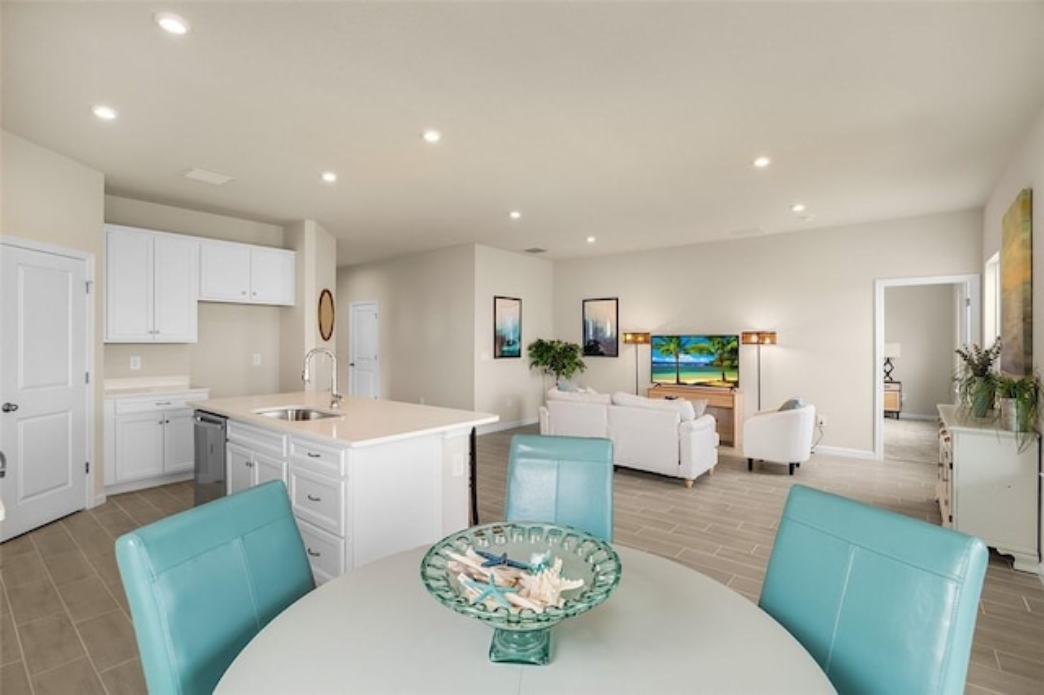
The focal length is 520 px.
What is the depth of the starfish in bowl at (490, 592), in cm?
102.9
